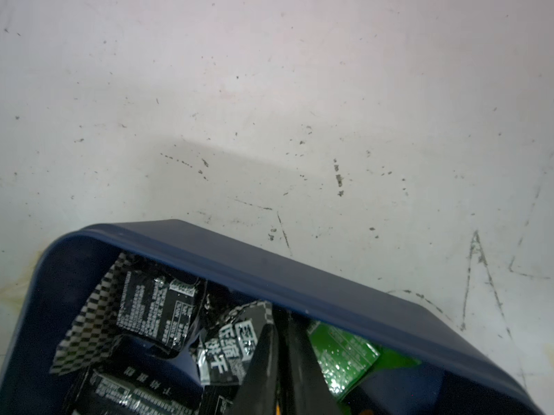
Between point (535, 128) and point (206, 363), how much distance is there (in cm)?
20.3

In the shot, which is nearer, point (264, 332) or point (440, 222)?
point (264, 332)

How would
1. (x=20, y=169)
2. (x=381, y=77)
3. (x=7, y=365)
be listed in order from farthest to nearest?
1. (x=20, y=169)
2. (x=381, y=77)
3. (x=7, y=365)

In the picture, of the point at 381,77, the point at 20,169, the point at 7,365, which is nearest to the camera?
the point at 7,365

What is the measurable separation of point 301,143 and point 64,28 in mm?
177

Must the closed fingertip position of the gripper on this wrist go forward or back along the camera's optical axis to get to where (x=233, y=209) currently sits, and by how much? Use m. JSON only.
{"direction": "forward", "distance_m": 0.045}

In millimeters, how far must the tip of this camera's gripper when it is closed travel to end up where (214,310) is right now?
44

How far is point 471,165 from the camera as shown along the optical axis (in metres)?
0.126

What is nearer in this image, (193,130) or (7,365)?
(7,365)

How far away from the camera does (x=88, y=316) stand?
11.5 cm

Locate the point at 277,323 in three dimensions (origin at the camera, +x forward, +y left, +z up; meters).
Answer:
(0.103, 0.000, -0.047)

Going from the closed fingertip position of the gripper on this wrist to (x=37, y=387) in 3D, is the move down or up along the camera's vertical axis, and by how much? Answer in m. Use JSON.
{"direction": "down", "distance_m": 0.024}

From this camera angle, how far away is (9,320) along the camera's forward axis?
0.513 feet

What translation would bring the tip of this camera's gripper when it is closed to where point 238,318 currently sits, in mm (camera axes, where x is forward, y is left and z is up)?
(14, 20, 1)

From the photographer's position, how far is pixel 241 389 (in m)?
0.064

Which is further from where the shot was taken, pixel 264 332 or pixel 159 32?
pixel 159 32

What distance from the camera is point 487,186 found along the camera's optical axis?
0.411 feet

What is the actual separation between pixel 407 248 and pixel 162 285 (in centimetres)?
13.3

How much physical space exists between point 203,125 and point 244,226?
0.209 feet

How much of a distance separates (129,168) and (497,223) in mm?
217

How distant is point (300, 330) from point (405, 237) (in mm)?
80

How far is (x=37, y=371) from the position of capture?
0.102m

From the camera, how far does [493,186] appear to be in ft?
0.410

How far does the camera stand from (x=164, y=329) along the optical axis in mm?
122

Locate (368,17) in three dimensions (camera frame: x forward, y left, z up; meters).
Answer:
(0.134, -0.054, 0.104)

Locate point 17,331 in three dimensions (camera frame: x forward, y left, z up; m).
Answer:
(0.088, 0.096, -0.043)

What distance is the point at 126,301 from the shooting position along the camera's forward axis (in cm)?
12.5
